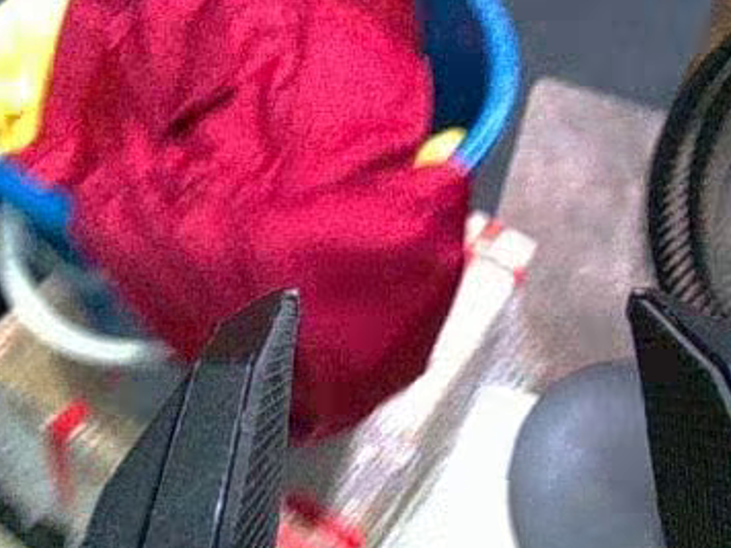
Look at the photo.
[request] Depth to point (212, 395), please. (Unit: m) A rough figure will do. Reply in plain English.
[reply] Measured from the camera, point (212, 395) is 0.08 meters away.
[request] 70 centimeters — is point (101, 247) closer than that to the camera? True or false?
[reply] True
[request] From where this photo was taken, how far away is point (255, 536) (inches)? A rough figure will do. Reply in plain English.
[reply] From the viewpoint of this photo, point (255, 536) is 3 inches away.
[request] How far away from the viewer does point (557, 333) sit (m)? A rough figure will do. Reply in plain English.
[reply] Measured from the camera, point (557, 333) is 0.99 meters away.
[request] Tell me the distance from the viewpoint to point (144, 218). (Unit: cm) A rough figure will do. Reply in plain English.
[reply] Relative to the camera, point (144, 218) sits at a depth of 35 centimeters.
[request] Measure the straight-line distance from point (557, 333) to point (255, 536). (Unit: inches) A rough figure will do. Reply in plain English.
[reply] The 3D distance between point (557, 333) and point (255, 536) comes to 37 inches.
